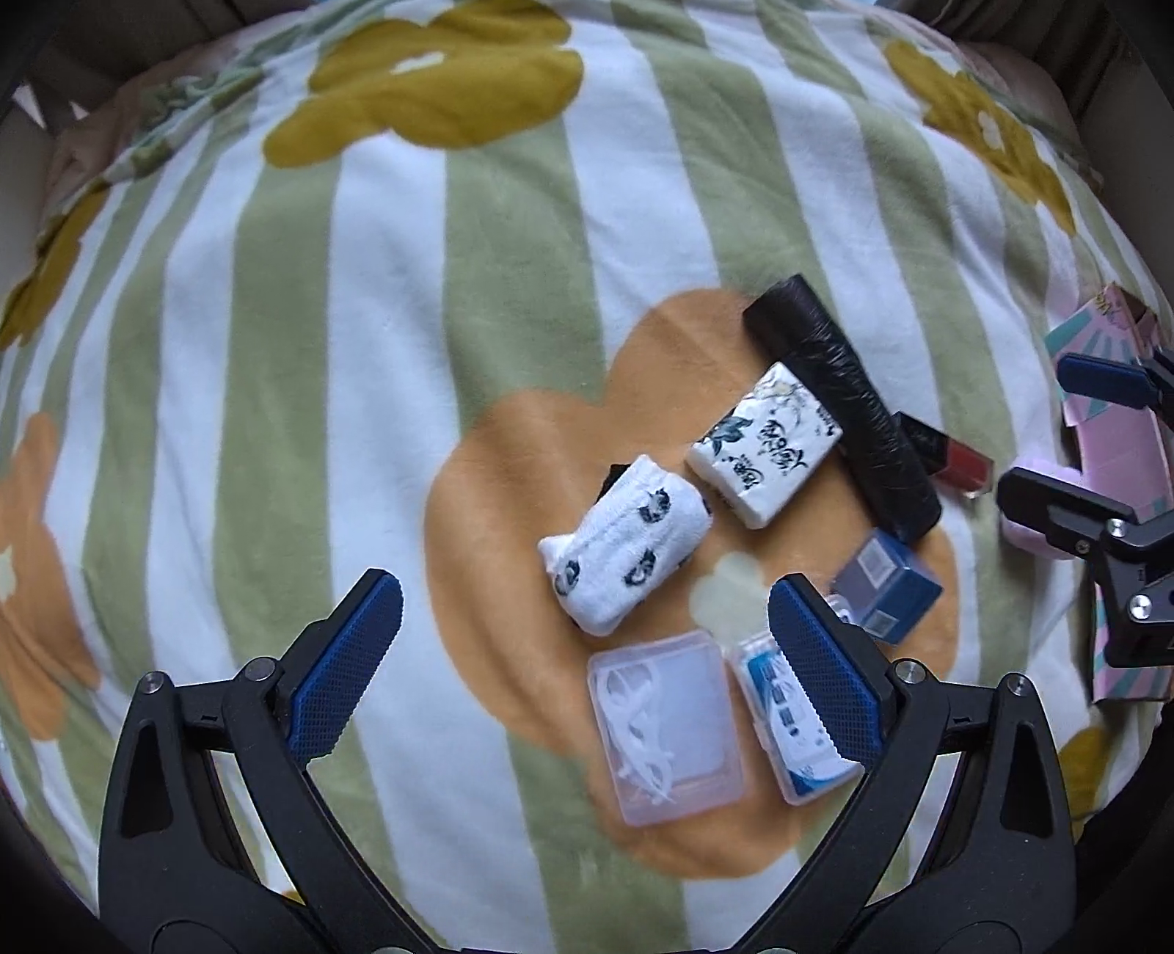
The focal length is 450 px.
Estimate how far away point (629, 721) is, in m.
0.162
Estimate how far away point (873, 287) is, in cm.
21.9
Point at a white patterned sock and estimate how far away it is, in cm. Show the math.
Location: (628, 547)
Edge pixels: (560, 603), (686, 480)
Size in the image = sqrt((686 - 560)**2 + (603 - 480)**2) = 176 px
Real size ~ 6.6 cm
Depth = focal length * real size / size in the image = 450 * 6.6 / 176 = 16.9 cm
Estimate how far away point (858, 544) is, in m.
0.196
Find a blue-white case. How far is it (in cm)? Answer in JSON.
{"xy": [793, 727], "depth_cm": 14.7}
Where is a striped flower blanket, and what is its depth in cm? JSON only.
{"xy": [294, 368], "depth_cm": 19.3}
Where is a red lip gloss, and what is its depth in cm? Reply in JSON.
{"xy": [947, 456], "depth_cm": 19.1}
